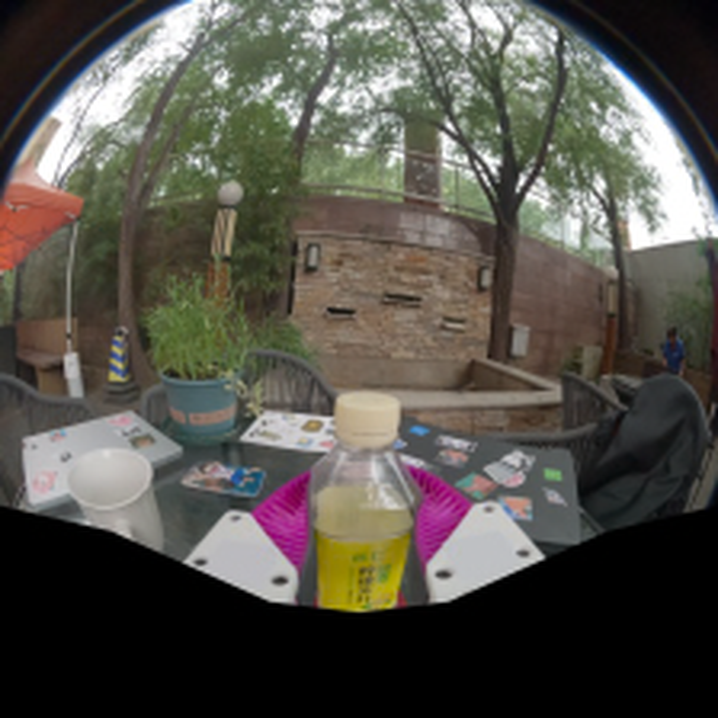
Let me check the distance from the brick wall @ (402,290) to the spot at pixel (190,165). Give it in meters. Looks like 3.06 m.
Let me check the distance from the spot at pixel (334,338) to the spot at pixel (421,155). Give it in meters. Looks like 2.69 m.
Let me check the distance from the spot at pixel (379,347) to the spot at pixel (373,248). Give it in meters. Looks like 1.18 m.
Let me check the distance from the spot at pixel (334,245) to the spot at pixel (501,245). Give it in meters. Looks like 2.13 m.
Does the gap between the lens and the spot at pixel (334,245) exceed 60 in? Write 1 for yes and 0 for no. 1
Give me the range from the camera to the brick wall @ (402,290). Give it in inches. Looks like 126 in.
